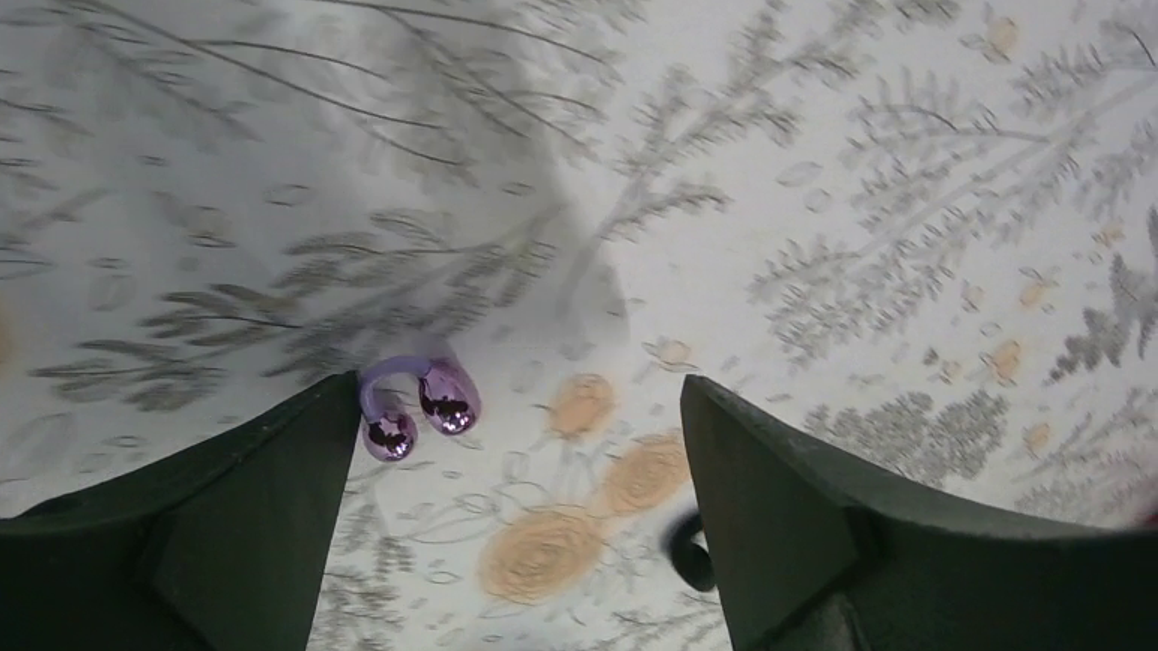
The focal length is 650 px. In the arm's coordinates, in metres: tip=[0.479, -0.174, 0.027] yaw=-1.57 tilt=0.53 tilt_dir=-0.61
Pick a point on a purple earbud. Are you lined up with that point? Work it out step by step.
Purple earbud: at (445, 388)
Where the gripper would land: (499, 358)
Error right in the image ≈ -0.014 m
Error up in the image ≈ -0.004 m
Image right, in the arm's axes = (cos(yaw), sin(yaw)) = (cos(-1.57), sin(-1.57)) = (0.001, -1.000)
Image up, in the arm's axes = (-sin(yaw), cos(yaw)) = (1.000, 0.001)
Move = error right · image right + error up · image up = -0.014 · (0.001, -1.000) + (-0.004) · (1.000, 0.001) = (-0.004, 0.014) m
New position = tip + move = (0.479, -0.174) + (-0.004, 0.014) = (0.475, -0.160) m
Distance to move = √((-0.004)² + 0.014²) = 0.015 m
Lined up (within 0.02 m)? 0.015 < 0.02, so yes
